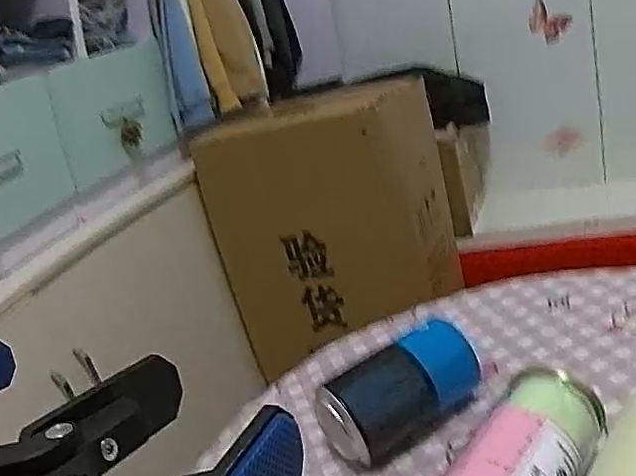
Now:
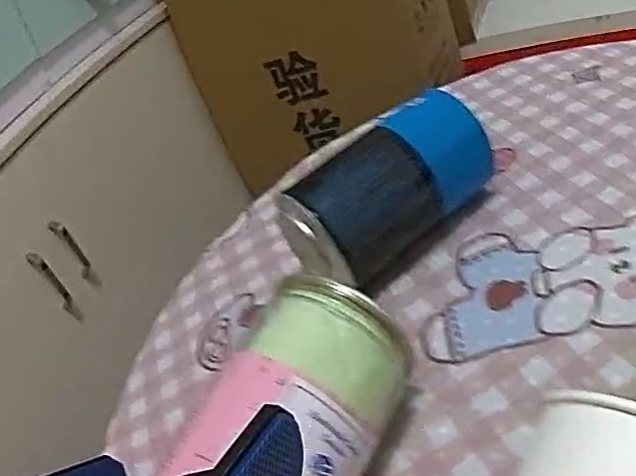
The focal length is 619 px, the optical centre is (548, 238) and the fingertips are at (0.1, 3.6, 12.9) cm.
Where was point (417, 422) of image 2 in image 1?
out of view
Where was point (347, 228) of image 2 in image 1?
[368, 417]
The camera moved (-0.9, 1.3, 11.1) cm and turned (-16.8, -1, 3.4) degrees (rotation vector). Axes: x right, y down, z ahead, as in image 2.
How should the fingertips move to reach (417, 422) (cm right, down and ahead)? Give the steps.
Same point in image 1: out of view, so can't triangulate
Depth: about 24.3 cm
Right of the camera: about -5.4 cm
Down from the camera: about 7.6 cm
Offset = (right, down, depth) - fingertips = (-5.4, 7.6, 24.3) - (0.1, 3.6, 12.9) = (-5.5, 4.0, 11.4) cm
Would the fingertips close on that exact spot? no
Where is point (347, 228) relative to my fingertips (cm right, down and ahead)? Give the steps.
Same point in image 1: (368, 417)
Lens distortion: too large to triangulate
Depth: about 27.8 cm
Right of the camera: about -9.4 cm
Down from the camera: about -0.5 cm
Offset = (right, down, depth) - fingertips = (-9.4, -0.5, 27.8) - (0.1, 3.6, 12.9) = (-9.5, -4.1, 14.9) cm
Would the fingertips close on that exact spot? no
